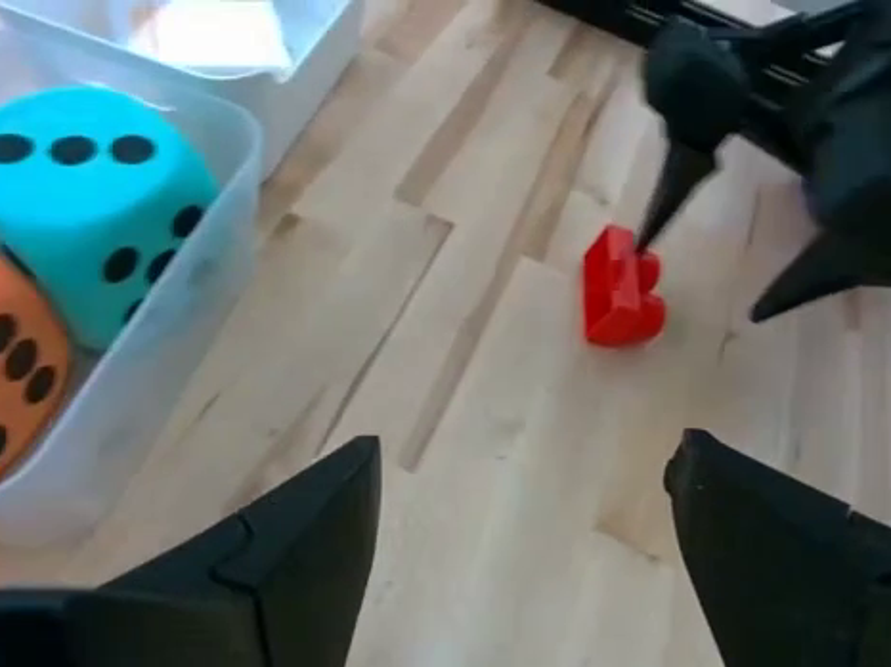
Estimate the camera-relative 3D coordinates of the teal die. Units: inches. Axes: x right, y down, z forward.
(-5.9, -2.5, 9.1)
